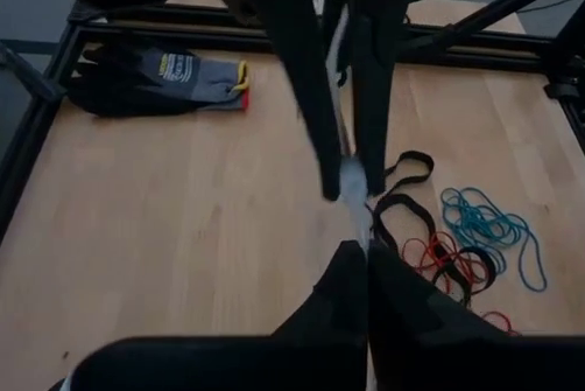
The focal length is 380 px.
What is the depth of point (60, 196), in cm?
40.9
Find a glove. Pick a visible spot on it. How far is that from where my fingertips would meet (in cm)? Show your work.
Where the fingertips would meet: at (368, 256), depth ≈ 11.0 cm
Glove: at (142, 77), depth ≈ 48.3 cm
Ahead = object depth − fingertip depth = 48.3 − 11.0 = 37.3 cm
Right of the fingertips ≈ -25.5 cm
Down from the fingertips ≈ -16.4 cm
Total distance = √(ahead² + right² + down²) = √(37.3² + (-25.5)² + (-16.4)²) = 48.1 cm
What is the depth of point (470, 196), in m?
0.478
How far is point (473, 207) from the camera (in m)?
0.467
